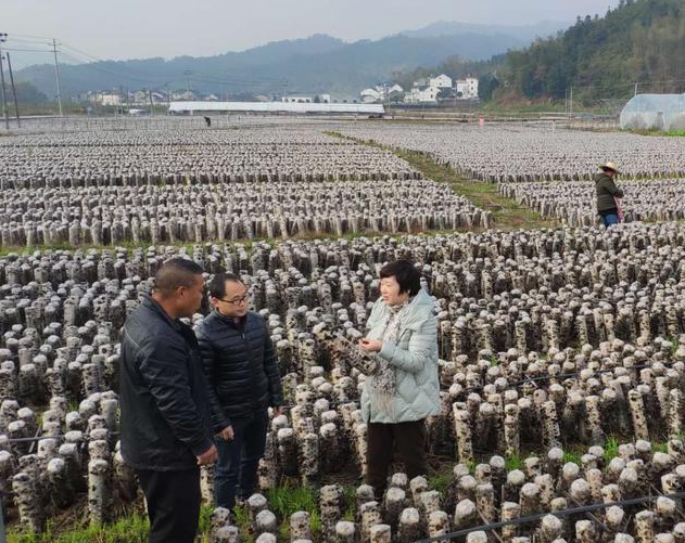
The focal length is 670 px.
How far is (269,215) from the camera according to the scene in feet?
48.3

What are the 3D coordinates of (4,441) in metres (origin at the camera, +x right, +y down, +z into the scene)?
(-2.54, 1.28, 5.07)

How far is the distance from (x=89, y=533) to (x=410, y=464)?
2.24 metres

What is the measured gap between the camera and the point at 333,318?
8.30 meters

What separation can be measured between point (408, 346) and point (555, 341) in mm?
3945

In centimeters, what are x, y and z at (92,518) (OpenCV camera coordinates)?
(-173, 172, 467)

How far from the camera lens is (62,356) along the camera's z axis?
22.2 feet

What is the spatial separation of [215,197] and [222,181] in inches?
154

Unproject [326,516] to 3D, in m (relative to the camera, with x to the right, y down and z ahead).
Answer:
(-0.10, 1.59, 4.31)

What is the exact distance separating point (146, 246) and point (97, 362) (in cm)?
676

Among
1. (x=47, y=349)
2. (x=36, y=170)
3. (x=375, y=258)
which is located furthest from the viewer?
(x=36, y=170)

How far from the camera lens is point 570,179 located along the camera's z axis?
2220 cm

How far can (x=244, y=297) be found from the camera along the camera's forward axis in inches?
164

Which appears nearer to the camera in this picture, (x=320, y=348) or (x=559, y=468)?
(x=559, y=468)

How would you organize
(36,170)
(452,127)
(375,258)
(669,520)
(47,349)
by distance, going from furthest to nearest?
1. (452,127)
2. (36,170)
3. (375,258)
4. (47,349)
5. (669,520)

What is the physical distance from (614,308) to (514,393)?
3.34m

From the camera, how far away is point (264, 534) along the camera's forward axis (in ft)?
12.4

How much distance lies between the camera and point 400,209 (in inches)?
610

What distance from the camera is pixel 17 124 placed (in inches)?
2045

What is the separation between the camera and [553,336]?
761cm

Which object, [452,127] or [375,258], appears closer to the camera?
[375,258]

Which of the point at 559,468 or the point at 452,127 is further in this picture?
the point at 452,127

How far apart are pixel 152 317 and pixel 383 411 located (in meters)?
1.68
